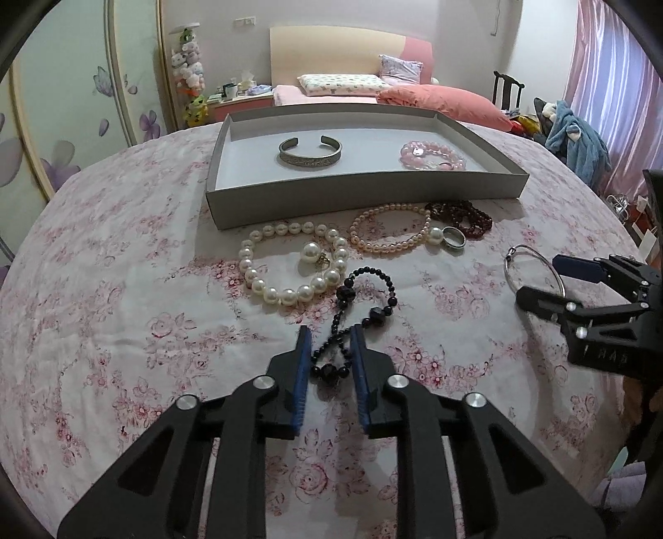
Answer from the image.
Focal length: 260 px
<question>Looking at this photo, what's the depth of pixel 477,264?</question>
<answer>6.5 inches.</answer>
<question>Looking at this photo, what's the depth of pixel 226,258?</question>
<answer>6.3 inches.</answer>
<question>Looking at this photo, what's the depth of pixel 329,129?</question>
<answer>12.0 inches.</answer>
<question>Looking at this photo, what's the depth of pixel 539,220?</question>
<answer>8.5 inches.</answer>
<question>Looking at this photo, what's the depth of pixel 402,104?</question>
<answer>44.2 inches.</answer>
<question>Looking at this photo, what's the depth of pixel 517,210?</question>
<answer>8.7 inches.</answer>
